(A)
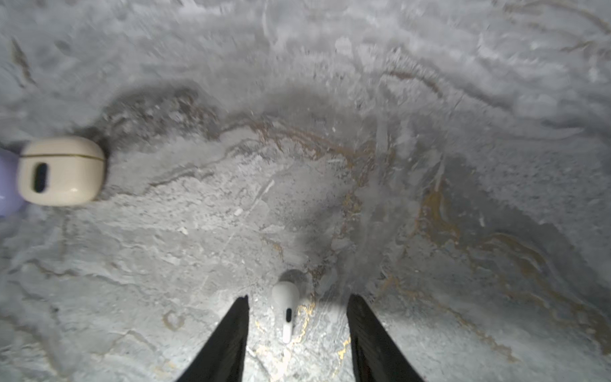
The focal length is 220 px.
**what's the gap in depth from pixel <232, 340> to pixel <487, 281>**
6.2 cm

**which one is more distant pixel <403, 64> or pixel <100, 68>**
pixel <100, 68>

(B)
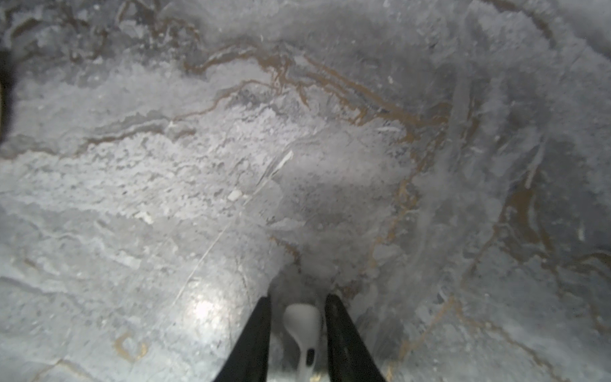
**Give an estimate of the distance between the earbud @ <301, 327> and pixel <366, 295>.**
3.0 cm

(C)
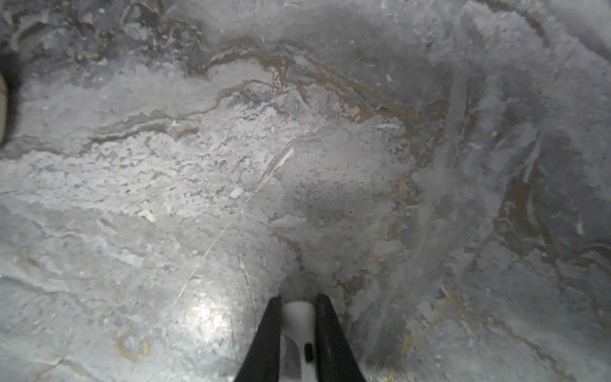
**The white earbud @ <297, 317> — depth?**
9.4 cm

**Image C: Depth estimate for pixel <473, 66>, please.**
9.9 cm

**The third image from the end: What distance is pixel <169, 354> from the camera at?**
14.6 cm

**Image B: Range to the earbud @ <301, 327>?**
9.2 cm

